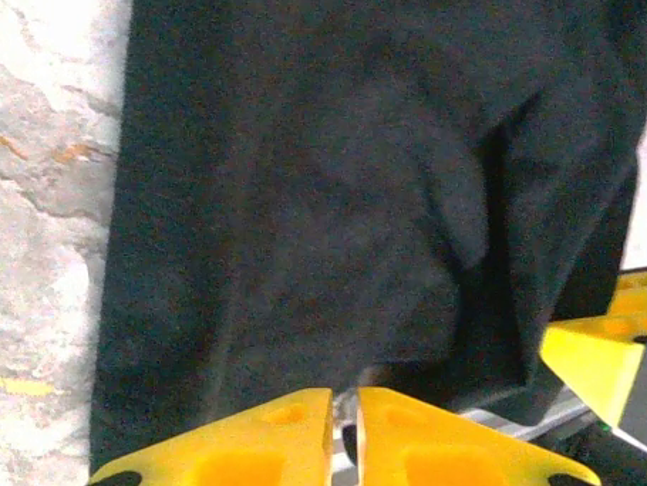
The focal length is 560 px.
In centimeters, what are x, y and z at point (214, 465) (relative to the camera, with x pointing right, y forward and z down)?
(-1.4, 7.3, 2.8)

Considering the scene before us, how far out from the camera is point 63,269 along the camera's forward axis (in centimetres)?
9.8

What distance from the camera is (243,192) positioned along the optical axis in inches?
4.46

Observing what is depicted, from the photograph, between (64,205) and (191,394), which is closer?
(64,205)

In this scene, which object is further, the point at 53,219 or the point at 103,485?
the point at 53,219

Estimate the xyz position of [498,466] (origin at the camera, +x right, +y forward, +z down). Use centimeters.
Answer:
(2.0, 6.6, 2.6)

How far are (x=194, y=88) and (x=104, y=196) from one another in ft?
0.081

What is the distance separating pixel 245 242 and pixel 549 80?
0.392 feet

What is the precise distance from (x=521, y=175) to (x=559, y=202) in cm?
1.8

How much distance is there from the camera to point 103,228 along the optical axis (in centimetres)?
10.0

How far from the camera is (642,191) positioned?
34.9 cm

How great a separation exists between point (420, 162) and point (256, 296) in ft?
0.196

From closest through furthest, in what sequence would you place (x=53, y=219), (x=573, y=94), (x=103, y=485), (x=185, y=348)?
(x=103, y=485)
(x=53, y=219)
(x=185, y=348)
(x=573, y=94)

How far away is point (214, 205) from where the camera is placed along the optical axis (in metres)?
0.107

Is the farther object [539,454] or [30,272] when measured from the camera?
[30,272]

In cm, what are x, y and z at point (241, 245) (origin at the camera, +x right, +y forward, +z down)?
(-1.8, 12.0, 0.0)

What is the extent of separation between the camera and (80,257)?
0.100 meters

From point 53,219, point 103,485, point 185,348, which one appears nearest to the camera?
point 103,485

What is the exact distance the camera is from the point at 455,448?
71 mm

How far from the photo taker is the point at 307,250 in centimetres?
13.6

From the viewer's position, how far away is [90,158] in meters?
0.094

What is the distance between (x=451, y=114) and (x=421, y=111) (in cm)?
1.3

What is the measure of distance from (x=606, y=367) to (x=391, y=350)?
3.37 inches
